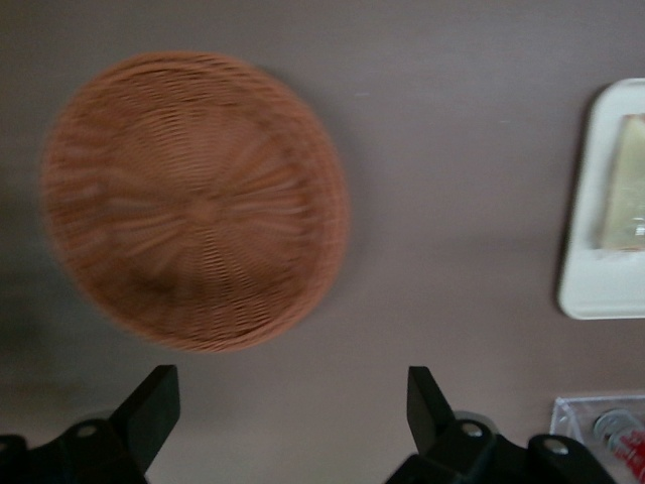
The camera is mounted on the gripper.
What's the distance between pixel (511,369) and the tray seen at (594,287)?
A: 6.8 cm
B: 28.3 cm
C: 13.9 cm
C
Estimate, in the real 3D scene, the distance from pixel (122,86) to pixel (211,317).
A: 24.8 cm
B: 100.3 cm
C: 49.9 cm
A
Please tell me the depth of pixel (511,369) as seen from the camera.
A: 22.0 cm
B: 49.3 cm
C: 14.7 cm
D: 32.9 cm
B
What's the z-distance of pixel (289,349) from the camera?
A: 85.0 cm
B: 150.7 cm
C: 267.1 cm
D: 47.9 cm
D
What's the z-distance of pixel (280,232) from the camera?
A: 16.6 cm
B: 10.4 cm
C: 42.3 cm
D: 26.5 cm
C
How big is the depth gap between the tray seen at (594,287) and pixel (122,86)?
A: 19.5 cm
B: 34.4 cm
C: 11.1 cm
C
please estimate depth for pixel (367,386)
A: 49.7 cm
B: 108.2 cm
A
